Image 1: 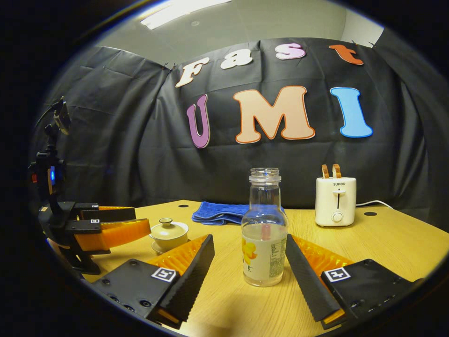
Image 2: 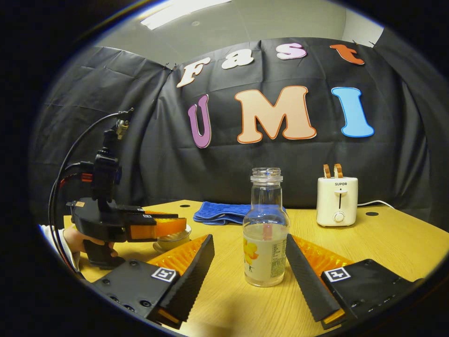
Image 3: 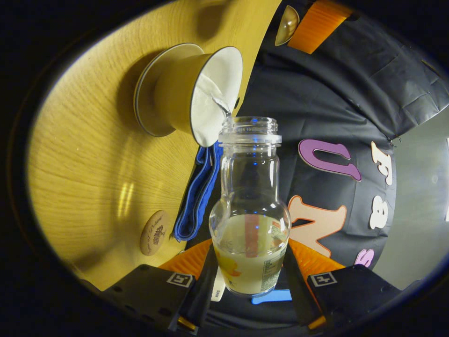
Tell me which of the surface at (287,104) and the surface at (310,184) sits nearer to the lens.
the surface at (310,184)
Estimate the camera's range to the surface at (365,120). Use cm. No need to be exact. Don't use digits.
fifty-seven centimetres
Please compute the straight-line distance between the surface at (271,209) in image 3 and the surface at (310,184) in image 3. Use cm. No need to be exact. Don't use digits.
fifty-six centimetres
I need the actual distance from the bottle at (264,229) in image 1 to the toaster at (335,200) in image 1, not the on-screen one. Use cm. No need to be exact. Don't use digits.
thirty-one centimetres
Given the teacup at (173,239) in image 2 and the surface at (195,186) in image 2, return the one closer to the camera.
the teacup at (173,239) in image 2
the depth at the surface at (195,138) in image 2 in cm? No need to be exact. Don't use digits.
eighty-four centimetres
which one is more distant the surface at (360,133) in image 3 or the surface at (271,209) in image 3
the surface at (360,133) in image 3
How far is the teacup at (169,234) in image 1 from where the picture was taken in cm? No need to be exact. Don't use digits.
twenty-six centimetres
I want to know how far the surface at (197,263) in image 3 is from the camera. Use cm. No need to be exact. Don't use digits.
nine centimetres
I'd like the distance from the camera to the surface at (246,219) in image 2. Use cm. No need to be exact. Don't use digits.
sixteen centimetres
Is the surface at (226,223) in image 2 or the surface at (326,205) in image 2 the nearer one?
the surface at (326,205) in image 2
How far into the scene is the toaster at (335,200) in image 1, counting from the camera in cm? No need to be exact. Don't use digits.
thirty-two centimetres
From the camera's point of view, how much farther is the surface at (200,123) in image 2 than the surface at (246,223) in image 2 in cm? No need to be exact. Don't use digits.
sixty-six centimetres
